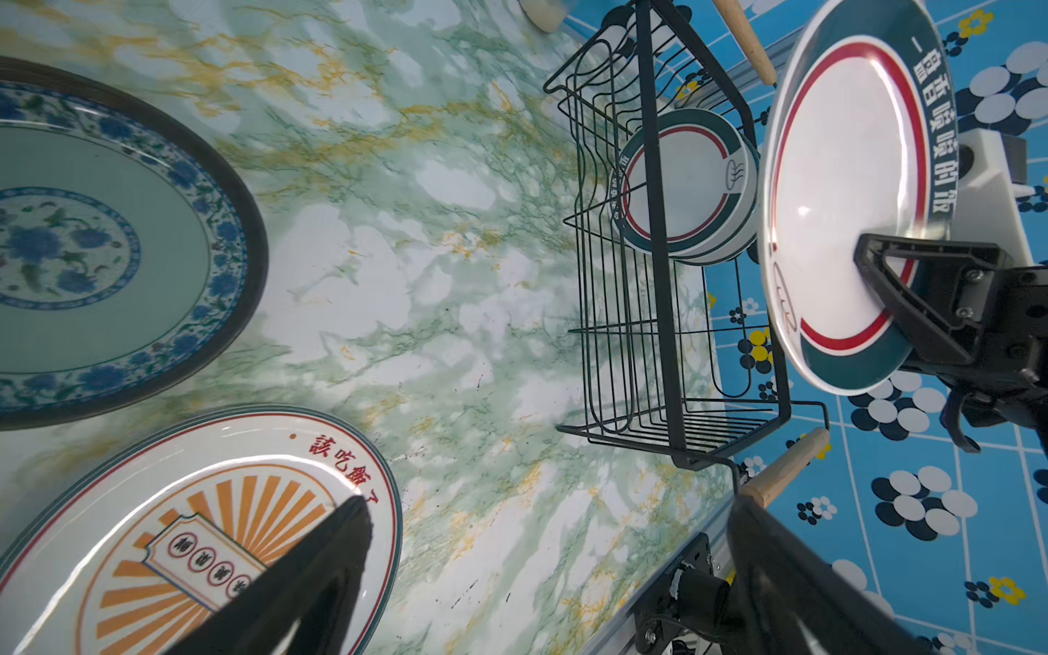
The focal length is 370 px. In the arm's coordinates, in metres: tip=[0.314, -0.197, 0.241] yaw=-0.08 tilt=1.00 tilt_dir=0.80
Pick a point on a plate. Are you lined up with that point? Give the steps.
Plate: pixel (132, 233)
Going straight down, the gripper lands at: (314, 449)
Error right in the picture ≈ -0.100 m
Error up in the picture ≈ 0.105 m
Picture right, in the arm's axes = (cos(yaw), sin(yaw)) = (cos(-0.08), sin(-0.08)) = (0.997, -0.080)
Picture up, in the arm's axes = (-sin(yaw), cos(yaw)) = (0.080, 0.997)
Move = error right * picture right + error up * picture up = -0.100 * (0.997, -0.080) + 0.105 * (0.080, 0.997) = (-0.091, 0.113) m
New position = tip + move = (0.314, -0.197) + (-0.091, 0.113) = (0.223, -0.084) m
Length of the move = sqrt((-0.091)^2 + 0.113^2) = 0.145 m
Lined up (within 0.02 m)? 0.145 >= 0.02, so no
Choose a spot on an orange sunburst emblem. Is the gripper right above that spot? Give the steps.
Orange sunburst emblem: pixel (209, 537)
Going straight down, the gripper lands at: (314, 449)
Error right in the picture ≈ -0.045 m
Error up in the picture ≈ -0.043 m
Picture right, in the arm's axes = (cos(yaw), sin(yaw)) = (cos(-0.08), sin(-0.08)) = (0.997, -0.080)
Picture up, in the arm's axes = (-sin(yaw), cos(yaw)) = (0.080, 0.997)
Move = error right * picture right + error up * picture up = -0.045 * (0.997, -0.080) + (-0.043) * (0.080, 0.997) = (-0.048, -0.039) m
New position = tip + move = (0.314, -0.197) + (-0.048, -0.039) = (0.266, -0.236) m
Length of the move = sqrt((-0.048)^2 + (-0.039)^2) = 0.062 m
Lined up (within 0.02 m)? 0.062 >= 0.02, so no
